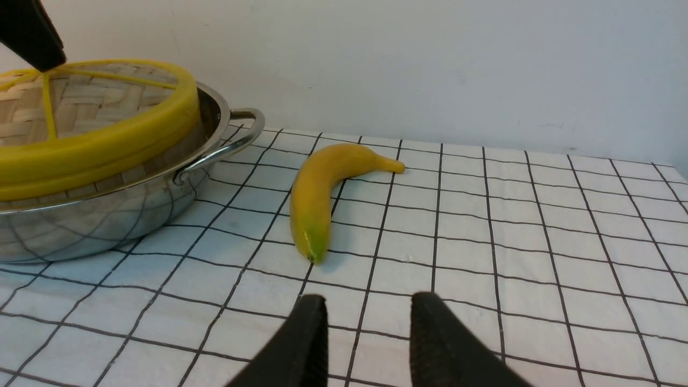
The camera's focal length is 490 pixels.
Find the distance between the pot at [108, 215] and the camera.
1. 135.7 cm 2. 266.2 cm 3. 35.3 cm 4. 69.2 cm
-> 3. 35.3 cm
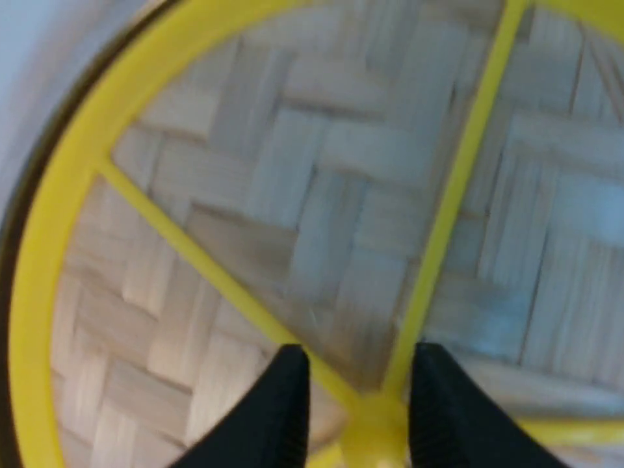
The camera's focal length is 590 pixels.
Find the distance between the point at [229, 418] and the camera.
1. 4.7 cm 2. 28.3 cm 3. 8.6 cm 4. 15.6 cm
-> 3. 8.6 cm
